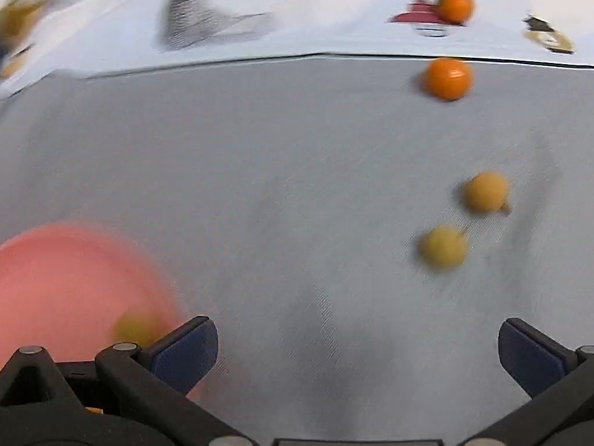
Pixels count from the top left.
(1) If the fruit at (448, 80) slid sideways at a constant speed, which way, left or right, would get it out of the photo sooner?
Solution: right
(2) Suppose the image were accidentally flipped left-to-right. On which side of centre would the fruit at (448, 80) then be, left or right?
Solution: left
